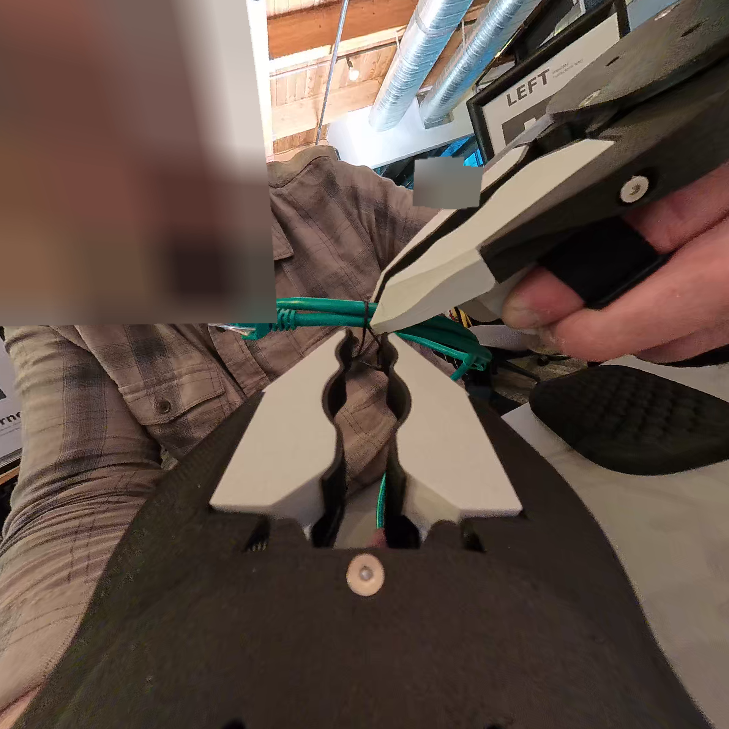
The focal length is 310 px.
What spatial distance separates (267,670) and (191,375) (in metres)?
0.323

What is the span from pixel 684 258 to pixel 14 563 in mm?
360

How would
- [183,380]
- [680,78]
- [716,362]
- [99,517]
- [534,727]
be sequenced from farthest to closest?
[183,380]
[99,517]
[716,362]
[680,78]
[534,727]

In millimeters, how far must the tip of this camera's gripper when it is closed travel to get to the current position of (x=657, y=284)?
106

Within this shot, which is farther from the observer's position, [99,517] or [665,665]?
[99,517]

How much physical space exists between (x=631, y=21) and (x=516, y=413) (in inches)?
227.22

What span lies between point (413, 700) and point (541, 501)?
43 mm

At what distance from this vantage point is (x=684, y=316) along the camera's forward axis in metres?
0.085

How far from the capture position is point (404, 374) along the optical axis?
0.103 m

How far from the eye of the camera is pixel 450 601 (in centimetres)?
4.7

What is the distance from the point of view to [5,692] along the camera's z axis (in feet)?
0.458

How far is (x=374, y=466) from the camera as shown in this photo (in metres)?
0.347

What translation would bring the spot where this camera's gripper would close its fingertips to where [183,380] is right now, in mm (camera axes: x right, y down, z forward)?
(-186, 31, 160)

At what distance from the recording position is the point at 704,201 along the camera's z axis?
0.084m

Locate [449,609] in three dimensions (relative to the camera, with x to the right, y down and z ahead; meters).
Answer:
(0.013, 0.037, 0.046)

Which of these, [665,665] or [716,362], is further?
[716,362]

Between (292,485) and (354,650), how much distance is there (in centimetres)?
3.2

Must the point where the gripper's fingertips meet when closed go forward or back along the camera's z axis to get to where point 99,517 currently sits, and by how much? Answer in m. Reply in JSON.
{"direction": "forward", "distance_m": 0.077}

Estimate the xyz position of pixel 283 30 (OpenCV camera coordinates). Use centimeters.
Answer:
(-74.3, -306.3, 280.5)

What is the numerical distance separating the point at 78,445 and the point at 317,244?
29.3 centimetres

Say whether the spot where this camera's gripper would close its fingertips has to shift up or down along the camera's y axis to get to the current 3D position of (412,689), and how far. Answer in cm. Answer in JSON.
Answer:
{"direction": "down", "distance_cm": 5.6}

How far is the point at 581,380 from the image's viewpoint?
0.378m

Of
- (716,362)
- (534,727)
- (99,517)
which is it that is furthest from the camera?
(99,517)

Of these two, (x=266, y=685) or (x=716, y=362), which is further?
(x=716, y=362)

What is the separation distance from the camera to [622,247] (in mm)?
90

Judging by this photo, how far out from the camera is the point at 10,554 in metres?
0.197

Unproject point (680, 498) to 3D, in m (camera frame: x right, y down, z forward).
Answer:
(0.230, 0.098, 0.223)
